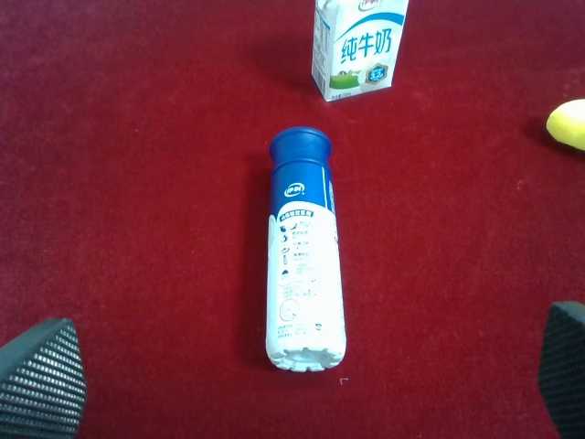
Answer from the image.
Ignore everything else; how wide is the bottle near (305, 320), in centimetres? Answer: I'd say 4.6 centimetres.
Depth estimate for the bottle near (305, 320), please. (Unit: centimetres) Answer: Somewhere near 32.9 centimetres.
